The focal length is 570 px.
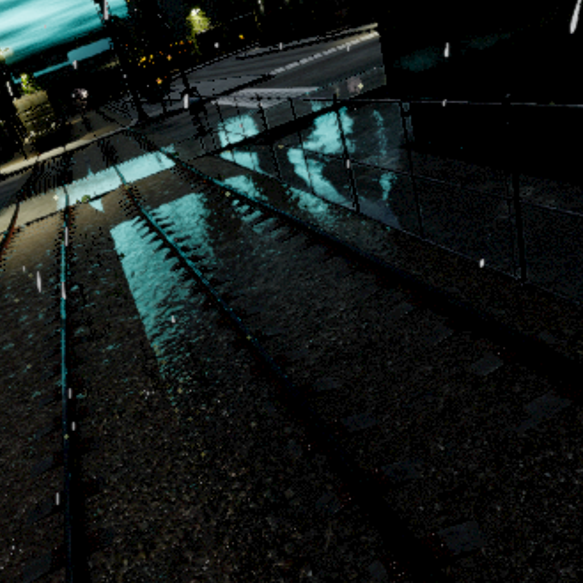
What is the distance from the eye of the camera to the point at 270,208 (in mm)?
11581

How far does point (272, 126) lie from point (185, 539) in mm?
18780

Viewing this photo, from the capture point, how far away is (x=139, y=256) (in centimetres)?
1207

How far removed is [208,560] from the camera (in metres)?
4.43

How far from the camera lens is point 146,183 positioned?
19082 mm

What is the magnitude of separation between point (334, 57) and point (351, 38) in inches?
465

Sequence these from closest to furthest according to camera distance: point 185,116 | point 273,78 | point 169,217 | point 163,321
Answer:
1. point 163,321
2. point 169,217
3. point 185,116
4. point 273,78

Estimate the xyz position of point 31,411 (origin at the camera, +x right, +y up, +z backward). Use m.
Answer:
(-3.47, -1.60, -7.07)

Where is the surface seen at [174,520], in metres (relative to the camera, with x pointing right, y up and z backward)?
(-1.05, -2.04, -4.87)

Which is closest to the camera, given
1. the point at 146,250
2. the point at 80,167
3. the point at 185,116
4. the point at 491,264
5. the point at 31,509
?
the point at 31,509

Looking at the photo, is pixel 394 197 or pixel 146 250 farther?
pixel 146 250

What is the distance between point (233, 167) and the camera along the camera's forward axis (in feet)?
57.3

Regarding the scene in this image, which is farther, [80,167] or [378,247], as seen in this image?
[80,167]

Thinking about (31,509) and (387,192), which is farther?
(387,192)

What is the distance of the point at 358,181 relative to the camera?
1315cm

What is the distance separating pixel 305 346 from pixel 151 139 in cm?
2654

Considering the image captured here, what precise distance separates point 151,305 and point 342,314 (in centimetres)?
368

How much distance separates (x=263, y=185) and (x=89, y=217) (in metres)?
6.21

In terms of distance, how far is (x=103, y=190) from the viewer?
20172 mm

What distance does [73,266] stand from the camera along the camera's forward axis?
1247cm

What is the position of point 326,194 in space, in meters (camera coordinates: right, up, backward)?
(0.70, 2.10, -12.66)

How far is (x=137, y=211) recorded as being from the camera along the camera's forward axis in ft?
50.8

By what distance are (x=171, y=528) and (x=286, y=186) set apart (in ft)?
33.7
